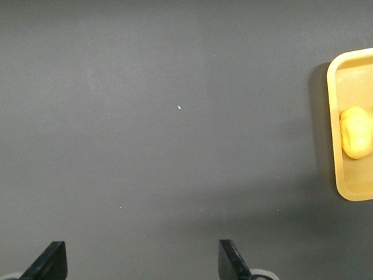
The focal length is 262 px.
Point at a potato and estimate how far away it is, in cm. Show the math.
Location: (358, 133)
Edges: (356, 106), (356, 159)
Apparent span = 159 - 106 = 53 px
Physical span ≈ 9.1 cm
Distance from the camera = focal length * physical span / apparent span = 262 * 9.1 / 53 = 45.0 cm
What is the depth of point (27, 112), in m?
0.50
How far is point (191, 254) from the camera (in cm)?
52.4
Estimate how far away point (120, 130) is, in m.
0.50
